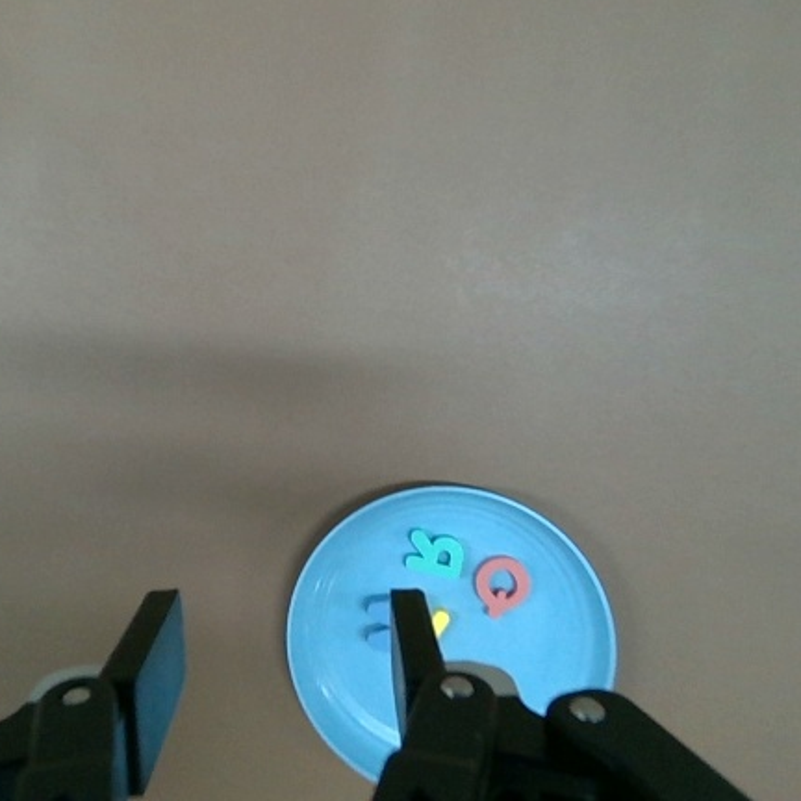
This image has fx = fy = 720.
What's the forward offset of the blue plate located at [551, 653] from the fingertips along the tool axis?
Counting only the direction the gripper points, the blue plate located at [551, 653] is ahead of the jaw tips by 0.261 m.
Find the left/right offset of the teal letter located at [434, 551] relative to the tips of the gripper.
Measured left/right from the fingertips, the teal letter located at [434, 551] sits 0.077 m to the right.
Distance from the jaw tips to the teal letter located at [434, 551] along the approach axis?
The approach-axis offset between the TCP and the teal letter located at [434, 551] is 0.272 m.
L/R offset to the blue plate located at [551, 653] from the tips?
To line the gripper up with the blue plate located at [551, 653], it needs to move 0.149 m to the right.
Teleop check: in the wrist view, should I jog up or down to line up with the blue plate located at [551, 653], and how far?
Measured in the wrist cam image, the blue plate located at [551, 653]'s vertical distance from the end effector's aim line is 0.154 m down.
